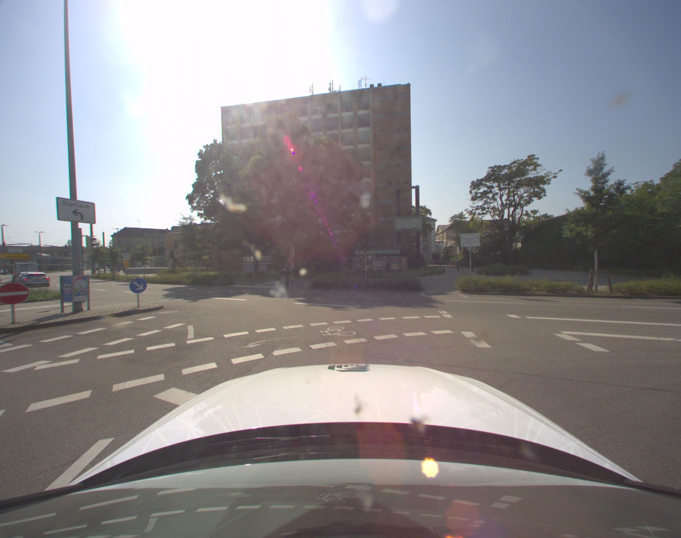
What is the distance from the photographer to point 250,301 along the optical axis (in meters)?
11.8

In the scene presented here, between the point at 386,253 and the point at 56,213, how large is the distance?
76.7 feet

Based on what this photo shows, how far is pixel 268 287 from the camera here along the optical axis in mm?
20326

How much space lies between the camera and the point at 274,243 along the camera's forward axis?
2862cm

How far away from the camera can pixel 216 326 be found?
265 inches

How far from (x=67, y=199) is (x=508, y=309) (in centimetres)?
1581

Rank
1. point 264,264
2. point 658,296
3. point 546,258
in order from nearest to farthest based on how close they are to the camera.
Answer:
point 658,296 → point 546,258 → point 264,264

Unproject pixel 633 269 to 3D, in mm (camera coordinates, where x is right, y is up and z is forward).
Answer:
(24884, -131, 21991)

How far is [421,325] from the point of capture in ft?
22.0

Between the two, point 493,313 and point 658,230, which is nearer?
point 493,313

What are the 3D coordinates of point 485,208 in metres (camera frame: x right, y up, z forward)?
(22.51, 9.28, 40.74)

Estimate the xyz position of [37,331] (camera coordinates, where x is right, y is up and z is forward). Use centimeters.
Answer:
(-792, -164, 657)

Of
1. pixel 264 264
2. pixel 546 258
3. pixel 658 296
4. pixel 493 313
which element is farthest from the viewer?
pixel 264 264

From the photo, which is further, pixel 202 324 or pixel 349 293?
pixel 349 293

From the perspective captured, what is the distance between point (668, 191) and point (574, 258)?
11908mm

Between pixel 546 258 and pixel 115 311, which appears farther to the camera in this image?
pixel 546 258

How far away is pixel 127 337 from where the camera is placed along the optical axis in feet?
19.2

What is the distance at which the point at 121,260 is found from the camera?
3475 cm

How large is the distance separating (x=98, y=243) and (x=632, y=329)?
212ft

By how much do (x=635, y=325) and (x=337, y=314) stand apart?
25.5 feet

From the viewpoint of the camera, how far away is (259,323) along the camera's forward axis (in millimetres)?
6995

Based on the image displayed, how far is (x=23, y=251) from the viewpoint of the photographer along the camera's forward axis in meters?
15.8

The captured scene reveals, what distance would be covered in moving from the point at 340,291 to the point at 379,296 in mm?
3221
